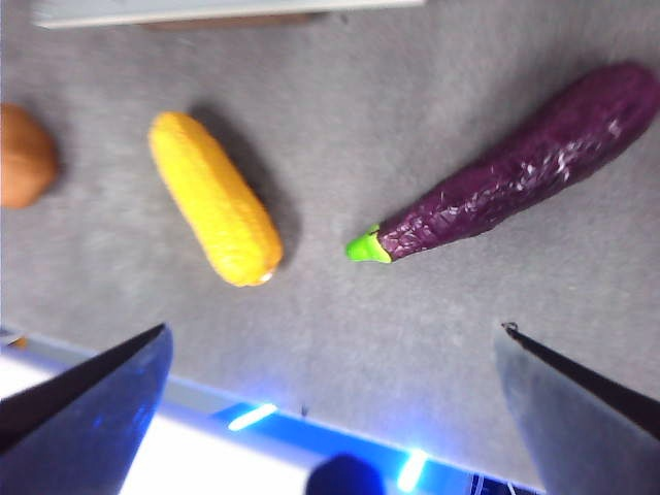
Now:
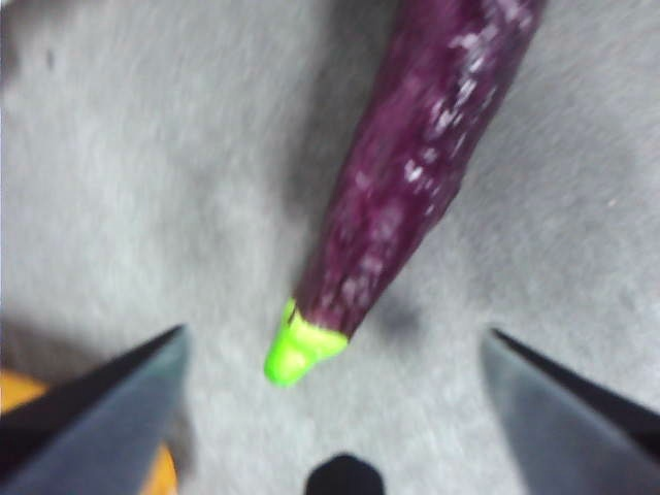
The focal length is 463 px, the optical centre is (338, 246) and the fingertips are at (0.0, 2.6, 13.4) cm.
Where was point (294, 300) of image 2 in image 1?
[379, 226]
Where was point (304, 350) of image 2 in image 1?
[368, 250]
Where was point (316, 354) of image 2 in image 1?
[373, 256]
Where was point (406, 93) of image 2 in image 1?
[490, 170]
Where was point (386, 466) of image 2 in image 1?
[371, 328]
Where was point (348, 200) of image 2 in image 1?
[430, 200]
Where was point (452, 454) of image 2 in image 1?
[405, 345]
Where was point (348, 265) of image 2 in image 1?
[414, 226]
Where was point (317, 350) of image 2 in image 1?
[374, 254]
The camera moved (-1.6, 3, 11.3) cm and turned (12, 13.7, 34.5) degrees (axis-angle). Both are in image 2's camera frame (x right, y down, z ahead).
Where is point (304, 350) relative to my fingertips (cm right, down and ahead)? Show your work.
Same point in image 1: (368, 250)
Lens distortion: small, but the shift is too small to rely on once the turn is undone
Estimated depth ~ 14.4 cm
Right of the camera = (x - centre x) * depth / focal length = (304 - 338) * 14.4 / 463 = -1.1 cm
Down from the camera = (y - centre y) * depth / focal length = (350 - 246) * 14.4 / 463 = 3.2 cm
Offset = (right, down, depth) - fingertips = (-1.1, 3.2, 14.4) - (0.0, 2.6, 13.4) = (-1.1, 0.6, 1.0) cm
Between the fingers? maybe
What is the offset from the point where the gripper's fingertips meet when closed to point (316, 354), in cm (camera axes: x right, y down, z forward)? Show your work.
Same point in image 1: (373, 256)
Lens distortion: small, but the shift is too small to rely on once the turn is undone
Estimated depth ~ 14.6 cm
Right of the camera = (x - centre x) * depth / focal length = (316 - 338) * 14.6 / 463 = -0.7 cm
Down from the camera = (y - centre y) * depth / focal length = (354 - 246) * 14.6 / 463 = 3.4 cm
Offset = (right, down, depth) - fingertips = (-0.7, 3.4, 14.6) - (0.0, 2.6, 13.4) = (-0.7, 0.8, 1.2) cm
Between the fingers? maybe
